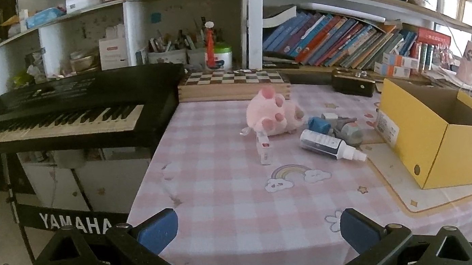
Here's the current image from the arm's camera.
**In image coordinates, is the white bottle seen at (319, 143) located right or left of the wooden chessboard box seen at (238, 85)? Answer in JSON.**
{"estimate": "right"}

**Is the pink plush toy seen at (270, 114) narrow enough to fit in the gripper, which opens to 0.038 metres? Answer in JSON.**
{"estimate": false}

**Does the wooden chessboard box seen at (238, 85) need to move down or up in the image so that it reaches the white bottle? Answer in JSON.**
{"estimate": "down"}

